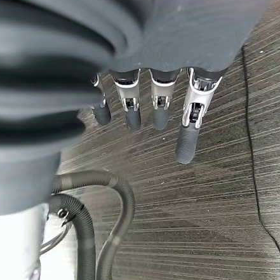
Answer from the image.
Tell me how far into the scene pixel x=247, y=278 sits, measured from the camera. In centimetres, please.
61.7 centimetres or so.
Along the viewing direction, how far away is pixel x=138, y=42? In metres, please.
It's roughly 0.070 metres from the lens.
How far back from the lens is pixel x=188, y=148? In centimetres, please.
Around 15.6 centimetres.
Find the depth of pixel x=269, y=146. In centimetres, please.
Maybe 52.9 centimetres.
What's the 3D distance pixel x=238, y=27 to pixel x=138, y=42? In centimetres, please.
Just about 3.4 centimetres.
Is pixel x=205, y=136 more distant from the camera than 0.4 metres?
Yes
